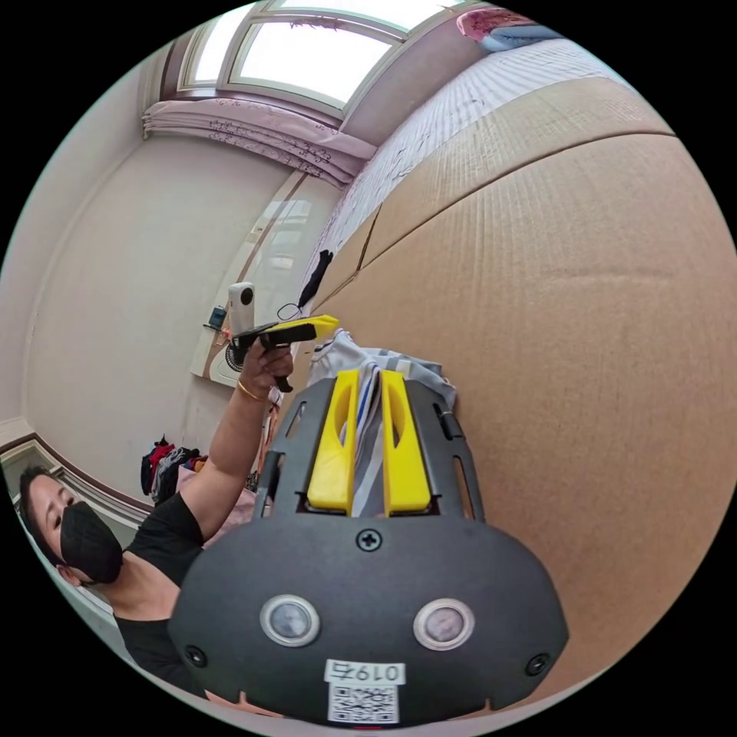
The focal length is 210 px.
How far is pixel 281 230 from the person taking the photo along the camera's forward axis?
221.9cm

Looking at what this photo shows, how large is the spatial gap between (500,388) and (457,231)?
27.6 centimetres

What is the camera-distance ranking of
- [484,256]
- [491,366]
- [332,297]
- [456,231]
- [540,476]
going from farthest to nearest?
[332,297] > [456,231] > [484,256] > [491,366] > [540,476]

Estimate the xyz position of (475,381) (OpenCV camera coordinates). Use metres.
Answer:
(0.114, 0.007, 0.212)

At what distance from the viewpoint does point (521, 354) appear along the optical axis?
0.566ft

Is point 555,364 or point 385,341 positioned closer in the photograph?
point 555,364

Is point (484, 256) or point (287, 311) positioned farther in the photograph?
point (287, 311)

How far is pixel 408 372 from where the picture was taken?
28.0cm

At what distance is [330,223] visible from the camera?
2.283 m

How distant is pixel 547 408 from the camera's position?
139 millimetres

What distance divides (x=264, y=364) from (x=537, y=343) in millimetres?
365

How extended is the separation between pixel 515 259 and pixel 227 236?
309.4 cm

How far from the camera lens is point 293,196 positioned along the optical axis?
228.5 cm

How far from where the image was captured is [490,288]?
22.0 centimetres

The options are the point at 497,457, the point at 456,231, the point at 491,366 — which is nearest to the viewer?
the point at 497,457

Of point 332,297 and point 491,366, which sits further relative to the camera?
point 332,297

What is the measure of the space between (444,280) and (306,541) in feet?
1.117

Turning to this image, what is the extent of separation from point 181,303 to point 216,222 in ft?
3.891

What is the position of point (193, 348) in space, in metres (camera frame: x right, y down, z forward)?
(-1.918, -0.289, 1.902)

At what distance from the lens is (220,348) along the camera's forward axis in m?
1.930

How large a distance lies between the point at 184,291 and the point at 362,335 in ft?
8.739

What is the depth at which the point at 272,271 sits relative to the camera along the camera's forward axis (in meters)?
2.149

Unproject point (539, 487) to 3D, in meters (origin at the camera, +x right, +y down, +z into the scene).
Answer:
(0.135, 0.089, 0.124)
